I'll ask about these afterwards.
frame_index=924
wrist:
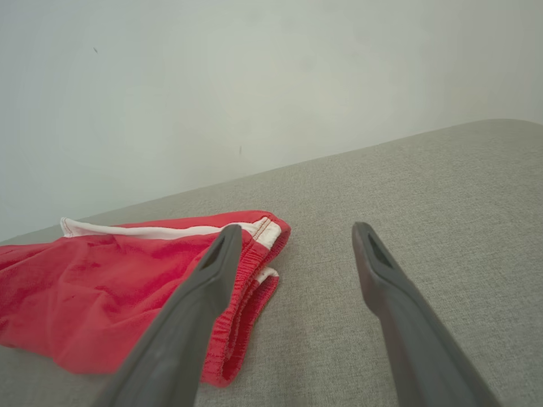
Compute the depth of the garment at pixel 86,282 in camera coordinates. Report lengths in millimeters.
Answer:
about 252 mm
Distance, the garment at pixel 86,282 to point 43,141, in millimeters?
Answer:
about 543 mm
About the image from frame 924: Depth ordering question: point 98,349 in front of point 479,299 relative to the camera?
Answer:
no
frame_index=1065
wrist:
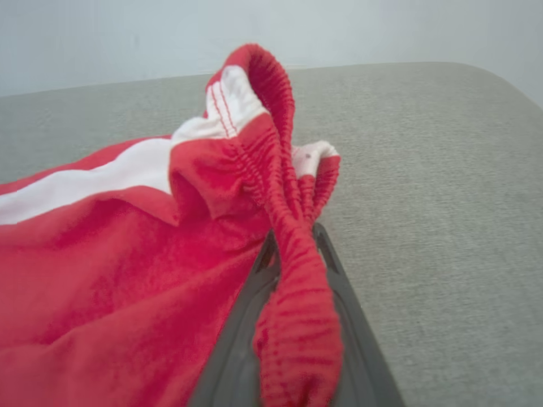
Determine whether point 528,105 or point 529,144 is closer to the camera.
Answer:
point 529,144
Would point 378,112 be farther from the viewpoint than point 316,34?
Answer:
no
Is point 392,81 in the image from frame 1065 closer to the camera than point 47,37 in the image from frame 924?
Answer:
yes
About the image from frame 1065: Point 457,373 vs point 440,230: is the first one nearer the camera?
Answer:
yes
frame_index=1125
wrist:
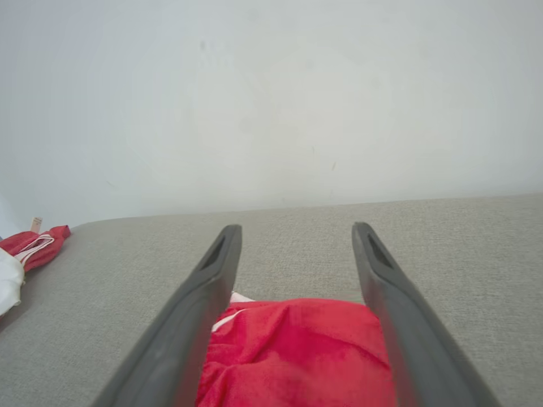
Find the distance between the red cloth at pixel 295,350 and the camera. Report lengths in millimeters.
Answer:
about 161 mm
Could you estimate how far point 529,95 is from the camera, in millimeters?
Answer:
about 358 mm
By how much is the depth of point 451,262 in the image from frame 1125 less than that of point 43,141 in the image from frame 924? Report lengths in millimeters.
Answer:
410 mm
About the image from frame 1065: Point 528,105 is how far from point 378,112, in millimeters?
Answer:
about 162 mm
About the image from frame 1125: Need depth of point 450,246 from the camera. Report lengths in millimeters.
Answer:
about 251 mm
